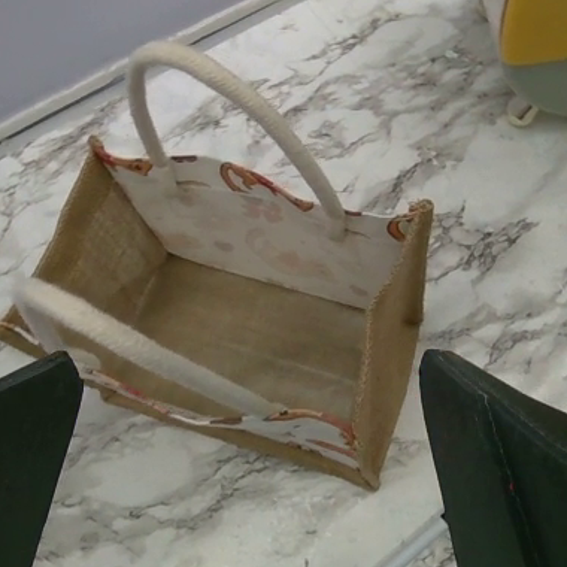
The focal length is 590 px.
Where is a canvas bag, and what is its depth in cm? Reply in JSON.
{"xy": [233, 309], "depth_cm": 46.4}
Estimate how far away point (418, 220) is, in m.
0.298
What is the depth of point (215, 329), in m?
0.462
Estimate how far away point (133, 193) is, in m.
0.391
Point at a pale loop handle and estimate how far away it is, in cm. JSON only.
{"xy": [176, 55], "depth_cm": 23.6}
